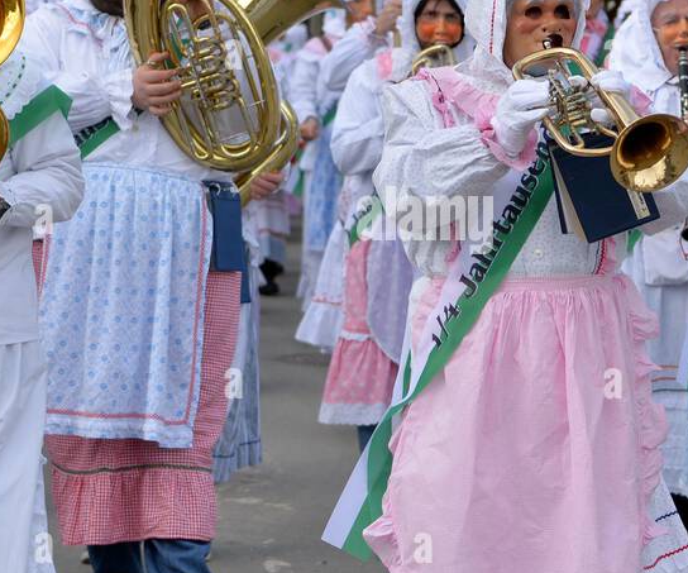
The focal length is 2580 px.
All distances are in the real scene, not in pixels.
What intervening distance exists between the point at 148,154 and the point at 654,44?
7.92 feet

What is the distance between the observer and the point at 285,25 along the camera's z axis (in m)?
7.77

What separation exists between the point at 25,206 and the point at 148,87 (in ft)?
4.35

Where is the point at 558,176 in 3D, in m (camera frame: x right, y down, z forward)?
(0.47, -0.24, 5.66)

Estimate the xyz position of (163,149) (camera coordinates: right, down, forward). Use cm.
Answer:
(-52, -39, 744)

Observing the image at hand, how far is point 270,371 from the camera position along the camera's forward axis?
13.8m

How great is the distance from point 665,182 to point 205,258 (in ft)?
7.61

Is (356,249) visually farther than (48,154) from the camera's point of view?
Yes

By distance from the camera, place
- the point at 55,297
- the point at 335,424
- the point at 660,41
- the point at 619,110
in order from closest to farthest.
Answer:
the point at 619,110 → the point at 55,297 → the point at 660,41 → the point at 335,424

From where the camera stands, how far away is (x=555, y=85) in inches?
213

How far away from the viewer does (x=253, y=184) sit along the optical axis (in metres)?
7.85

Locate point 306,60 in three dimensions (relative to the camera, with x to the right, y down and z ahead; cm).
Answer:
(-24, -144, 1648)

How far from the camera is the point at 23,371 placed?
6050 millimetres

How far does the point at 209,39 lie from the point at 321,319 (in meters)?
4.80

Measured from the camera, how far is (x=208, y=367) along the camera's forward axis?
7501 mm

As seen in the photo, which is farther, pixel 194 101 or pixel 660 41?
pixel 660 41

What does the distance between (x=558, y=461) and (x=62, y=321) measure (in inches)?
83.3

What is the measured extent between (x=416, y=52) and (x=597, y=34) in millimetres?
2641

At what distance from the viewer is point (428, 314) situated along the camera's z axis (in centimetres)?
579

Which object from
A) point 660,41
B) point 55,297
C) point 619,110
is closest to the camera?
point 619,110

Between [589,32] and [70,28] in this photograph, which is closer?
[70,28]

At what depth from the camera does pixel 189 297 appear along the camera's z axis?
24.3 feet

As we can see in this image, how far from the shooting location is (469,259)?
5744 millimetres
